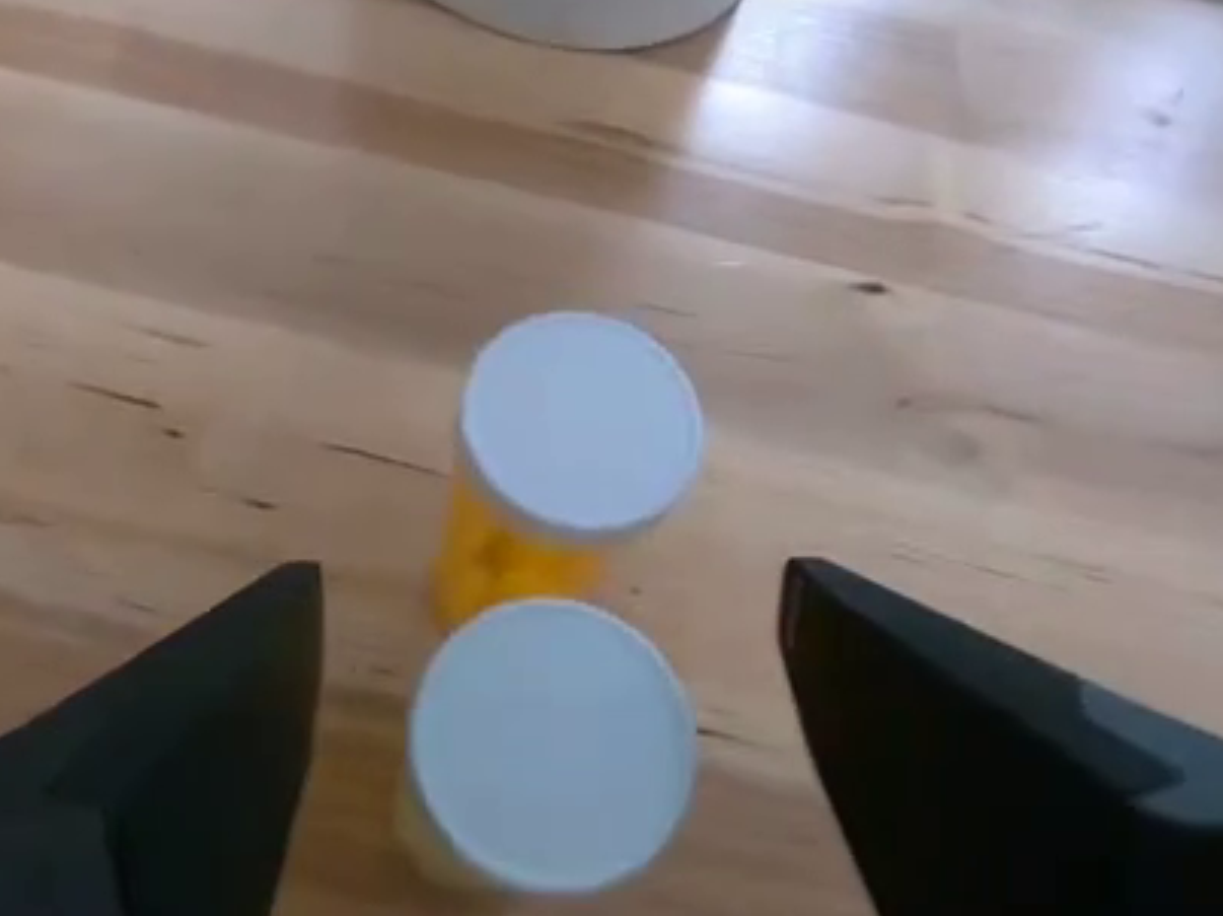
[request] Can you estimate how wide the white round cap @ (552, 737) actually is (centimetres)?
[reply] 2.6 centimetres.
